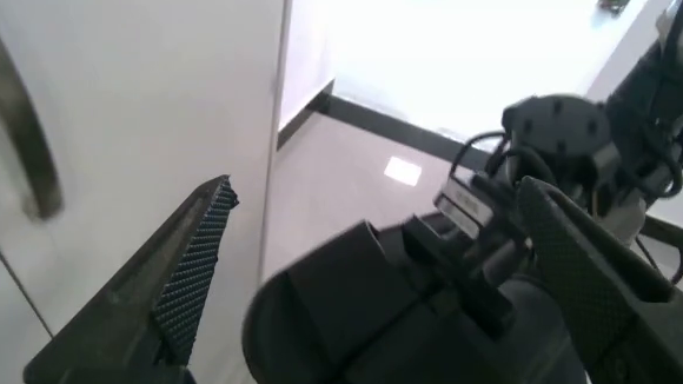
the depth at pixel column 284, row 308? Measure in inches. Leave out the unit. 11.8
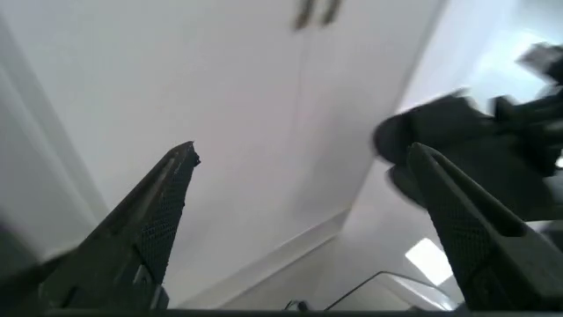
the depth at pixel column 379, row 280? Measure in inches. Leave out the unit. 29.3
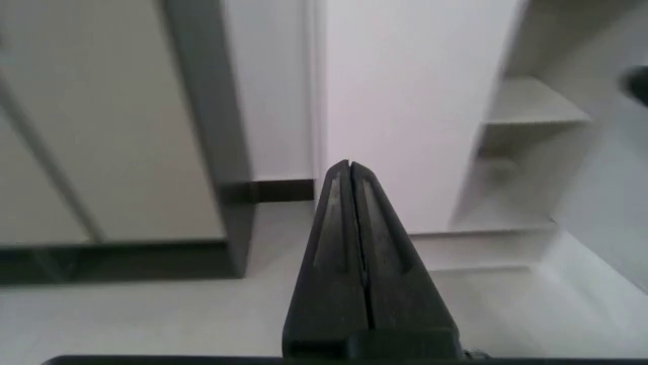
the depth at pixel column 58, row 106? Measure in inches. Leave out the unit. 16.8
